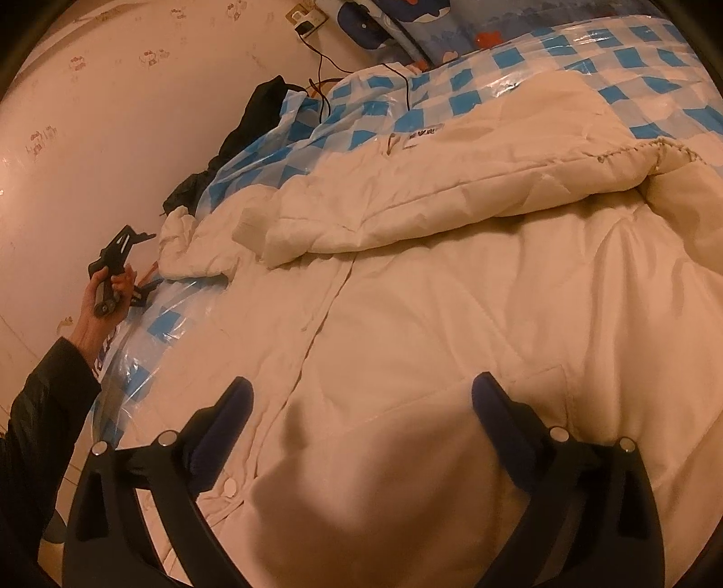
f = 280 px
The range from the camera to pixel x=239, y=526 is 0.104 m.
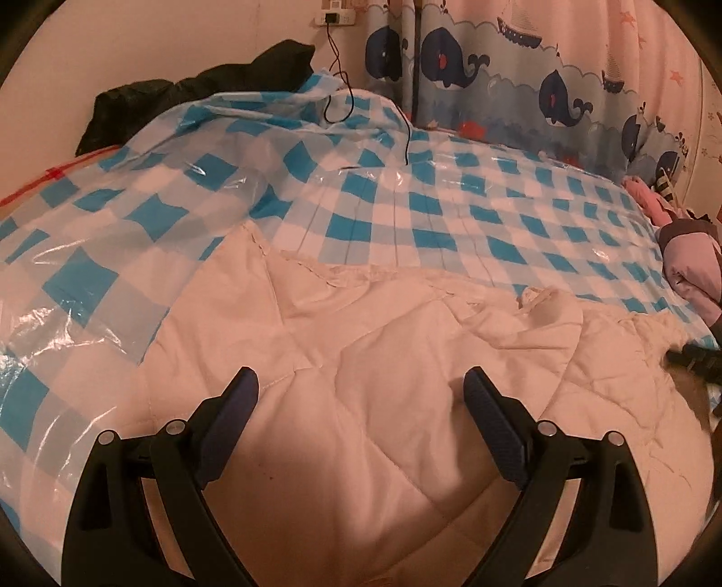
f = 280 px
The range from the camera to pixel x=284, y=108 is 0.387 m.
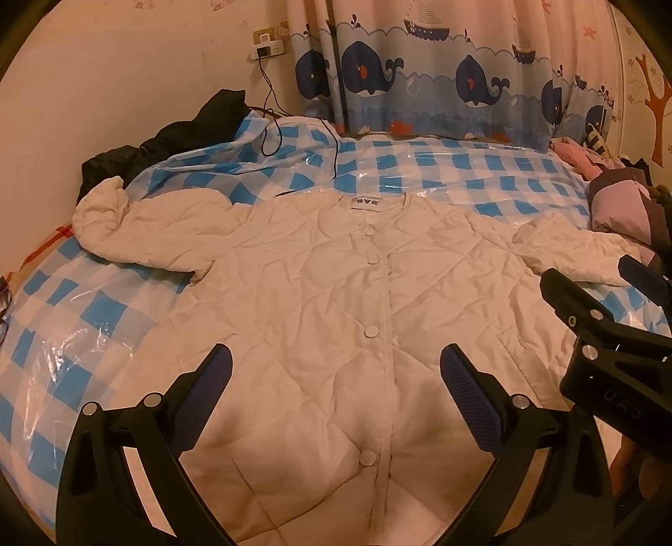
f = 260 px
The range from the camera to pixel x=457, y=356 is 0.093 m.
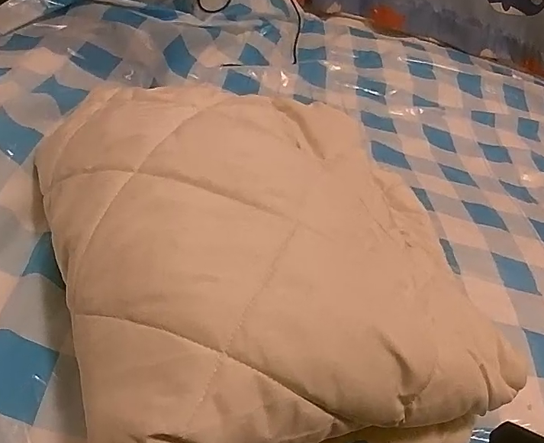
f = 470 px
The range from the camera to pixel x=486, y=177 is 0.691 m.
